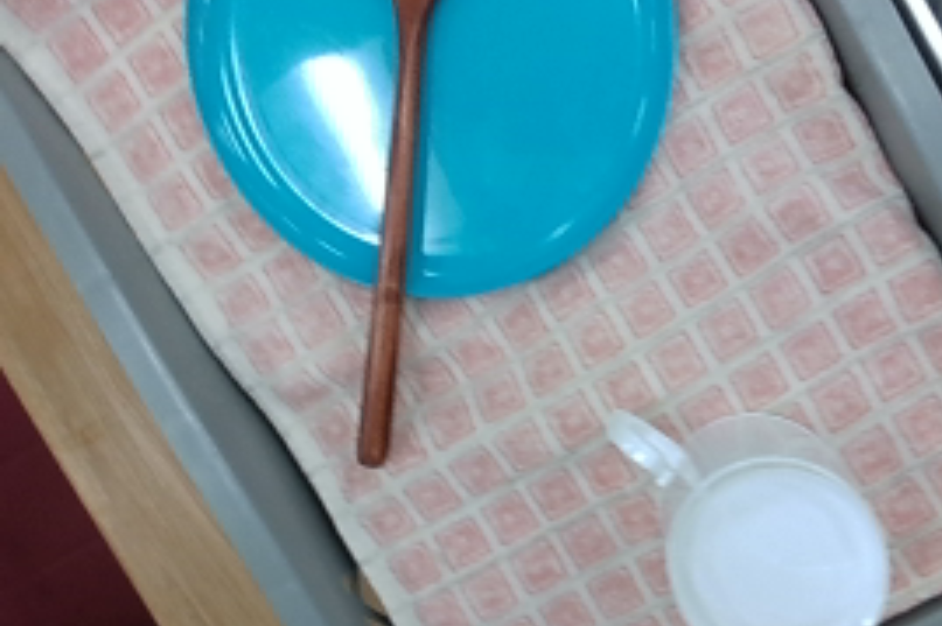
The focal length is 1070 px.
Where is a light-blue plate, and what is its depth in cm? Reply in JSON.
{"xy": [527, 106], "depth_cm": 38.7}
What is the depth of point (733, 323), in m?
0.393
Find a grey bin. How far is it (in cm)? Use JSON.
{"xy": [260, 519], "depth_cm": 39.9}
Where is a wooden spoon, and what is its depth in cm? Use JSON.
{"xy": [397, 229], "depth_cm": 38.9}
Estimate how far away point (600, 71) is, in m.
0.380
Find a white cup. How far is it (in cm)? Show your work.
Position in the image: (772, 554)
Edge pixels: (667, 562), (852, 487)
Size in the image = sqrt((852 - 667)^2 + (562 - 487)^2) = 200 px
Real size ≈ 6.1 cm
Depth = focal length * real size / size in the image = 1070 * 6.1 / 200 = 32.6 cm
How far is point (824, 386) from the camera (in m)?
0.396
